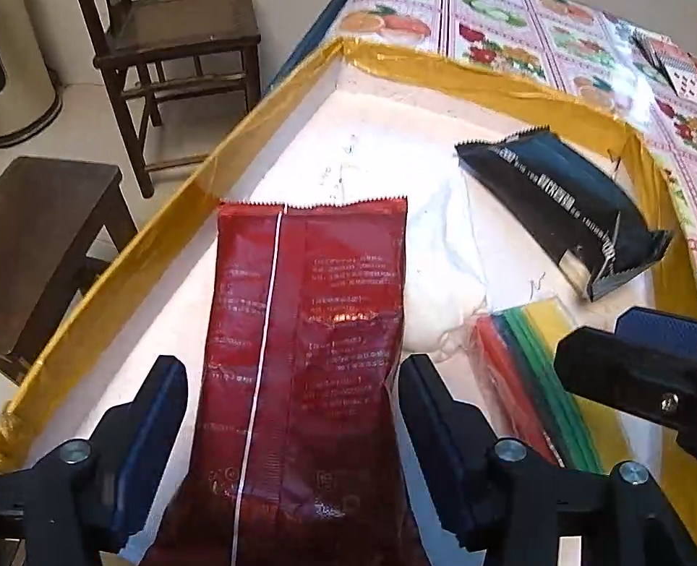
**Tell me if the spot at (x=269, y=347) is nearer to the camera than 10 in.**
Yep.

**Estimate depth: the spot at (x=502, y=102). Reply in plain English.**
The spot at (x=502, y=102) lies at roughly 271 mm from the camera.

